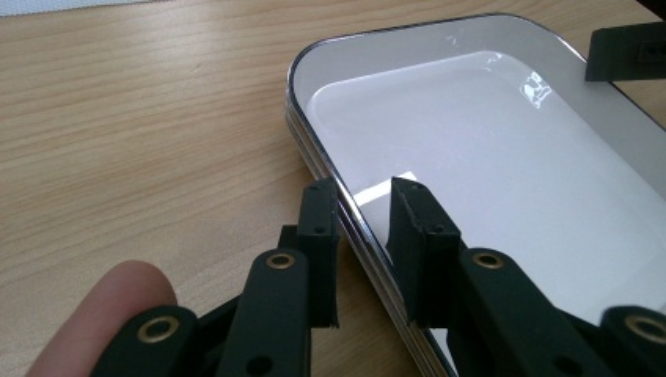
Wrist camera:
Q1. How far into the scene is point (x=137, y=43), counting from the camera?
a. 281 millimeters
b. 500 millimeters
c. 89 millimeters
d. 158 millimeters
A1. d

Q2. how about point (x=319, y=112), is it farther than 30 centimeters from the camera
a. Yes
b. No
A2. b

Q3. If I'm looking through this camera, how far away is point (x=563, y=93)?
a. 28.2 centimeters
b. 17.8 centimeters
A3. b

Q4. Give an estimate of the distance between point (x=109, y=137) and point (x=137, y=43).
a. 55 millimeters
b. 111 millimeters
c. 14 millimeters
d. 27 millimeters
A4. a

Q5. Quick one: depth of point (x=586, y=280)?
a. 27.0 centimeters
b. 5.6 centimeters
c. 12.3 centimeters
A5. c

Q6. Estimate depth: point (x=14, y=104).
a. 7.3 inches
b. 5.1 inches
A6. b

